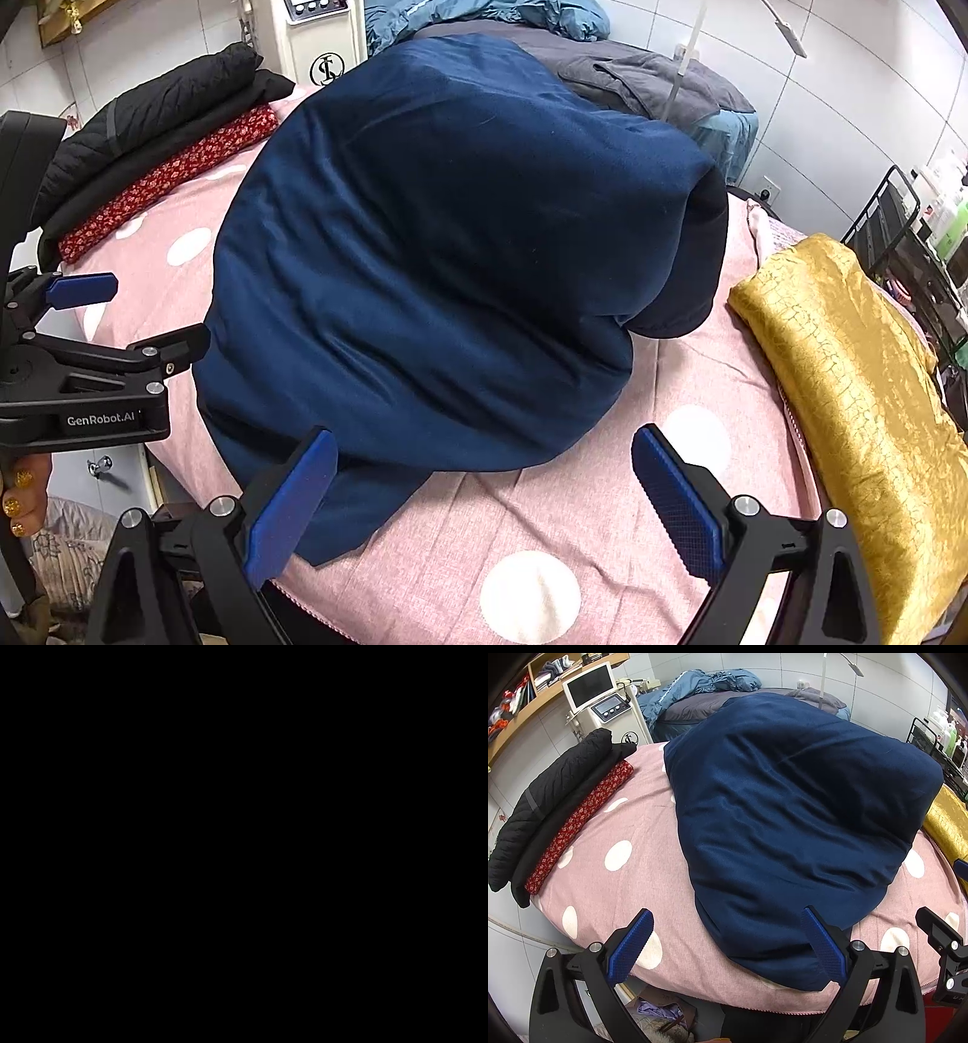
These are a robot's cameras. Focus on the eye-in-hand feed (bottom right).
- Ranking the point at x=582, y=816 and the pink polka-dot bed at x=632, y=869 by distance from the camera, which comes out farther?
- The point at x=582, y=816
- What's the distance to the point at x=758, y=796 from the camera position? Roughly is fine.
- 19 cm
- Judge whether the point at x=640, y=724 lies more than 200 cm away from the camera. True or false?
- False
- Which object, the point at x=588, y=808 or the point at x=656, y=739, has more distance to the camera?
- The point at x=656, y=739
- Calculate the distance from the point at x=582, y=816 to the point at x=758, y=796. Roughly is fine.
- 49 cm
